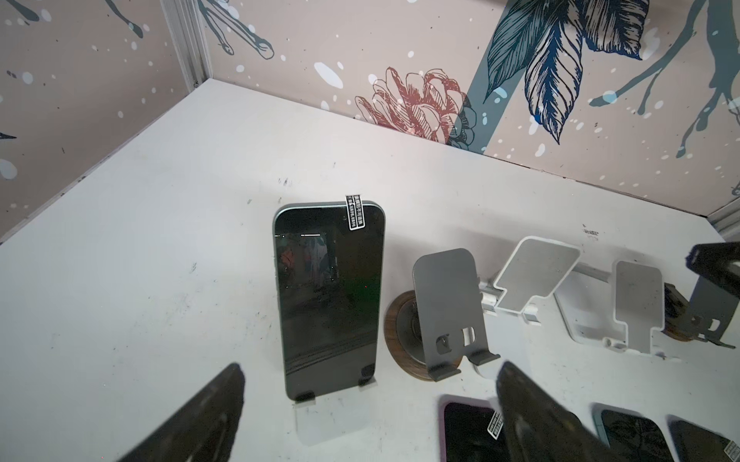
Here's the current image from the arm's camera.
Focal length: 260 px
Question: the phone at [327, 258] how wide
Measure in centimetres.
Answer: 7.1

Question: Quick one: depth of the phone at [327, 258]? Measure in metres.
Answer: 0.169

